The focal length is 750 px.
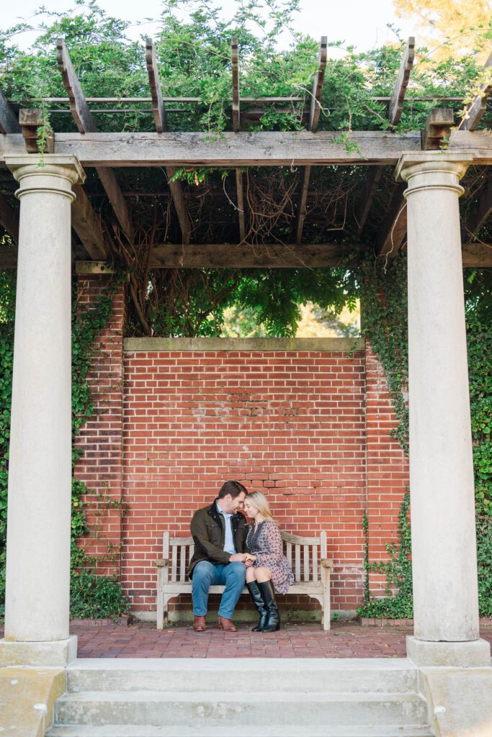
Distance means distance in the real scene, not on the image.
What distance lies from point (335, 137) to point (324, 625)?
14.3 ft

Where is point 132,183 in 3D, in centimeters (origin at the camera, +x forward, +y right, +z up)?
(714, -108, 176)

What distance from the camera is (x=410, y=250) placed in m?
5.59

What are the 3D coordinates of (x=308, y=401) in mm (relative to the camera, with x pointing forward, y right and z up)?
(7891, 658, -344)

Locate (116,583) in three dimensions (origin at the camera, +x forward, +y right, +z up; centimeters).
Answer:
(750, -129, -215)

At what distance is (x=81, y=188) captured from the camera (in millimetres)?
6617

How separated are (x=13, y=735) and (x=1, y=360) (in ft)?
13.5

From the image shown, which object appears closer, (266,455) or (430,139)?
(430,139)

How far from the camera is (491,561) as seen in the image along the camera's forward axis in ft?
24.2

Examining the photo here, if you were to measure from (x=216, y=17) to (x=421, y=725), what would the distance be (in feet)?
16.9

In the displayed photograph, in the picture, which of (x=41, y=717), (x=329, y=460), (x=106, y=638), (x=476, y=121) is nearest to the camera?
(x=41, y=717)

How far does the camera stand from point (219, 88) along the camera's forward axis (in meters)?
5.21

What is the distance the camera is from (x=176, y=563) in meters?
7.40

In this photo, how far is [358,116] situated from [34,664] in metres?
4.50

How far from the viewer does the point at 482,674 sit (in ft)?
16.0

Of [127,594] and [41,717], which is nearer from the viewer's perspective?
[41,717]

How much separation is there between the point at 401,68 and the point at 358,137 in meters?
0.64

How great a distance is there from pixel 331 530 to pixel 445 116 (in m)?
4.19

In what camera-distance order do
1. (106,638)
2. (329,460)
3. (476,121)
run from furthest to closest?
(329,460)
(106,638)
(476,121)

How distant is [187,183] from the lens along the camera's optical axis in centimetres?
712

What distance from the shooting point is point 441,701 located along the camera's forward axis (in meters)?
4.72

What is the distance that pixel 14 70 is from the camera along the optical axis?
5465 millimetres
